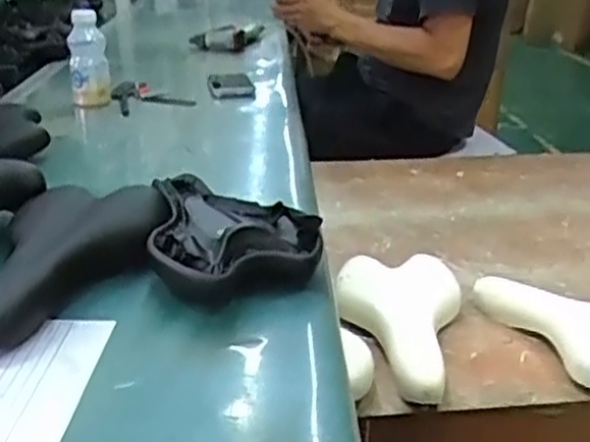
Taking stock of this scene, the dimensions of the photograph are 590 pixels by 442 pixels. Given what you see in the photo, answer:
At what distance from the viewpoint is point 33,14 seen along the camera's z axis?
219.1 centimetres

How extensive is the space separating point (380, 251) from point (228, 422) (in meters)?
0.72

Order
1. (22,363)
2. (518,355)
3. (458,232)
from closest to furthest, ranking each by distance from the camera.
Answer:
1. (22,363)
2. (518,355)
3. (458,232)

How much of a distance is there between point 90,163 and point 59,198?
0.62m

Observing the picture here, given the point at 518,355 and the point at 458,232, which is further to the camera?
the point at 458,232

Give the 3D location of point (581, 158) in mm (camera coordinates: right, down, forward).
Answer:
(598, -131, 1542)

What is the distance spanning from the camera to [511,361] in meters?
0.85

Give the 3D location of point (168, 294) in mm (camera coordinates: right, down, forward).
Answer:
(-111, 65, 639)

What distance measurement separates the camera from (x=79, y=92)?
1.31 metres

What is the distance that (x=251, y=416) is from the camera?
491mm

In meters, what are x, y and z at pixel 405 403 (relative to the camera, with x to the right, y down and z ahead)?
(0.113, 0.187, 0.747)

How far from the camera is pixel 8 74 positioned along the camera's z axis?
143.6 centimetres

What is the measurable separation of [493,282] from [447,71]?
1.20 metres

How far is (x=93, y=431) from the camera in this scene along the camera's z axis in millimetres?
475

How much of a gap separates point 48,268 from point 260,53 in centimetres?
135.5

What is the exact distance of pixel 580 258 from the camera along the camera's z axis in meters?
1.13

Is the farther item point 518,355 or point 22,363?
point 518,355

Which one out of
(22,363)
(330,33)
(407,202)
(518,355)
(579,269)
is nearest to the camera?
(22,363)

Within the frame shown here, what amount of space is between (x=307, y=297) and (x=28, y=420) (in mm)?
246

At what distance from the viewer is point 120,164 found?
4.524 ft

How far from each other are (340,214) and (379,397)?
593mm

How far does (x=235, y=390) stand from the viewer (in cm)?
51.8
